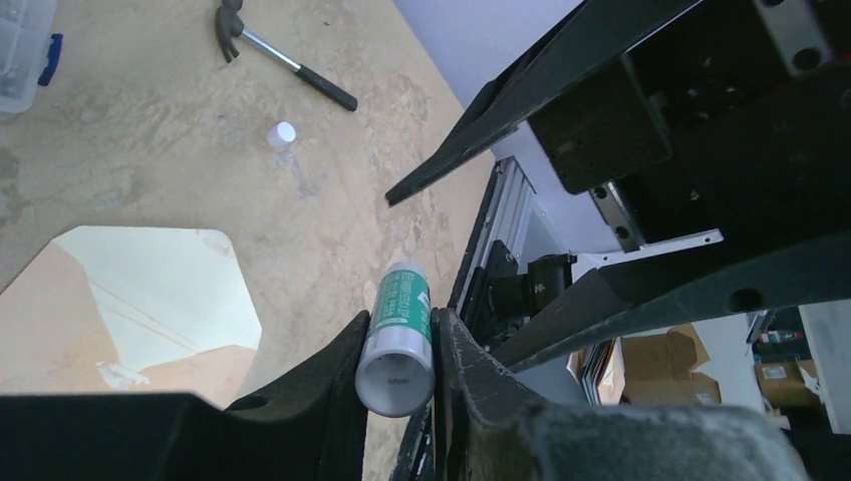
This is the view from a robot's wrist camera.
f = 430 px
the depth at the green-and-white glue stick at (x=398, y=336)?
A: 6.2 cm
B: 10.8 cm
B
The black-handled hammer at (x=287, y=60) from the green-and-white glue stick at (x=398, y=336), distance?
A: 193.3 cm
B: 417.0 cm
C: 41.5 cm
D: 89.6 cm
C
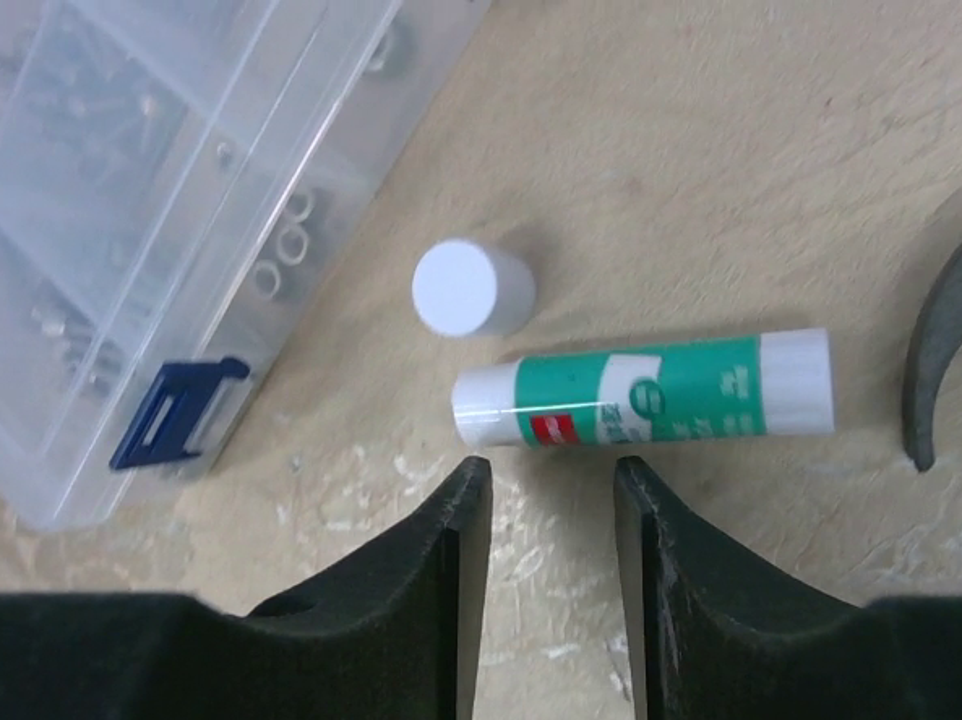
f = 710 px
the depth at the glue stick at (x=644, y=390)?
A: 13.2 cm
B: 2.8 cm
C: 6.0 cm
A
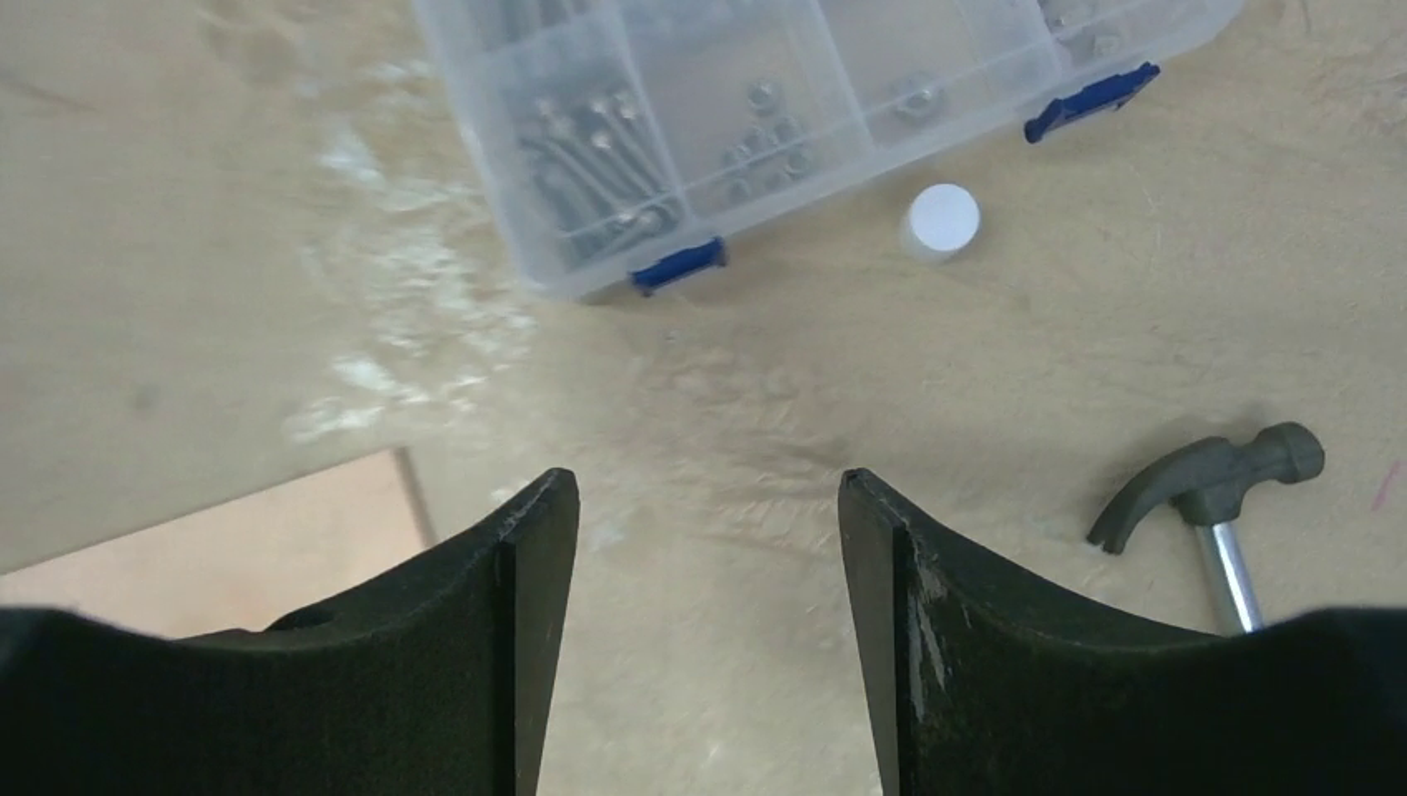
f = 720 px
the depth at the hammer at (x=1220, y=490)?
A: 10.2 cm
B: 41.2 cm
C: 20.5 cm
C
